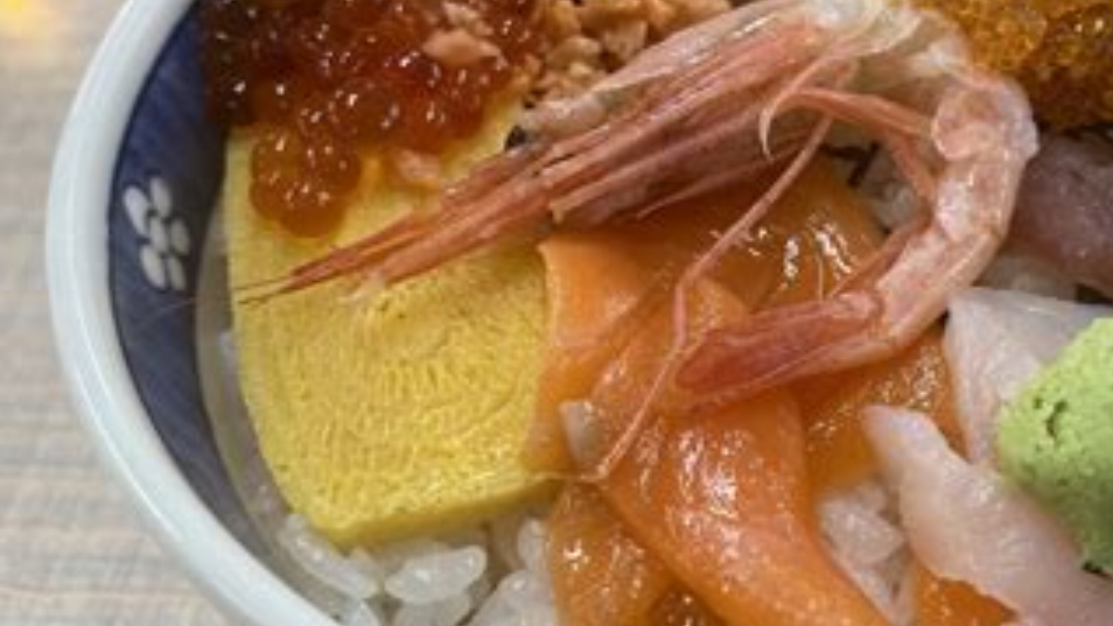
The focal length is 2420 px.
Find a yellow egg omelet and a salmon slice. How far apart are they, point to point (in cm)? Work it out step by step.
Yellow egg omelet: pixel (386, 375), depth ≈ 24.7 cm
Salmon slice: pixel (729, 452), depth ≈ 23.2 cm
Gap across the image ≈ 3.6 cm
Depth gap = 24.7 - 23.2 = 1.5 cm
Total distance = √(gap across the image² + depth gap²) = √(3.6² + 1.5²) = 3.9 cm
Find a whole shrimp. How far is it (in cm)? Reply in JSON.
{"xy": [757, 134], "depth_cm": 25.5}
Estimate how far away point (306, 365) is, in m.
0.248
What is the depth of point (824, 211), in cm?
25.8
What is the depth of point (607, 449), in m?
0.235
